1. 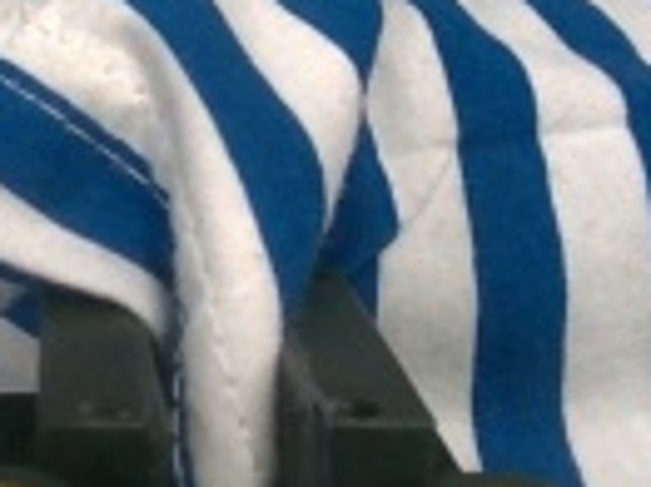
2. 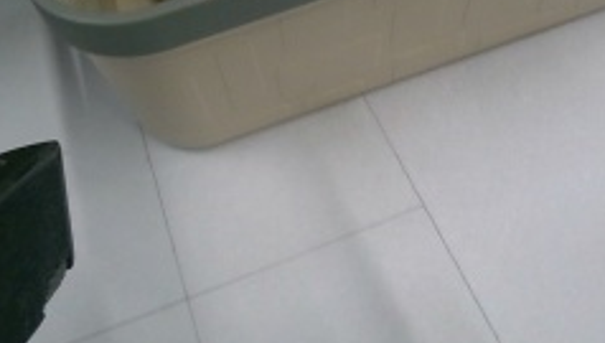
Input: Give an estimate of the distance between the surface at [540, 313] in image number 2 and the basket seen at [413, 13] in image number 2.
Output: 0.109 m.
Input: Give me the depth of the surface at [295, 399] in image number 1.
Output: 0.085 m.
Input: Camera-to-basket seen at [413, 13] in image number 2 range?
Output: 0.187 m.
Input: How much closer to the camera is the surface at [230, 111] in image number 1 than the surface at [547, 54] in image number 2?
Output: 0.133 m.
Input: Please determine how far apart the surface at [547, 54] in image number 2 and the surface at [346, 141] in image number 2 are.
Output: 0.094 m.
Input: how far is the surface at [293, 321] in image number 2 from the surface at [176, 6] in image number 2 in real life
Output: 0.111 m.
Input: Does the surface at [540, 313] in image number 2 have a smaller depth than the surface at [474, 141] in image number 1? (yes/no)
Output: No.
